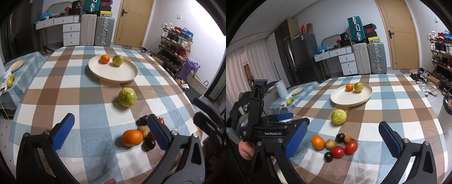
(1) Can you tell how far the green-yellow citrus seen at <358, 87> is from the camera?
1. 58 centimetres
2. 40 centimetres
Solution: 2.
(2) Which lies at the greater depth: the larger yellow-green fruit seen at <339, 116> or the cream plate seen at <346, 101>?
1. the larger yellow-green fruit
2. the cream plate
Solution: 2.
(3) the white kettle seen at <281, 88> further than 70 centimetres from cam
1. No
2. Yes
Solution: 2.
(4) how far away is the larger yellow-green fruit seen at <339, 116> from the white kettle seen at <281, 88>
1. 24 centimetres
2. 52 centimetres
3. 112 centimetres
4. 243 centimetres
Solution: 3.
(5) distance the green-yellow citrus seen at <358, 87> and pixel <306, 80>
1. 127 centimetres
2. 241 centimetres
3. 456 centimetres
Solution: 2.
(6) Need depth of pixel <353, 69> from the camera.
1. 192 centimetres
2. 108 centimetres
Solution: 1.
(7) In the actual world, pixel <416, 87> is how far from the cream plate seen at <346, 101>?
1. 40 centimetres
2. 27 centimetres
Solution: 1.
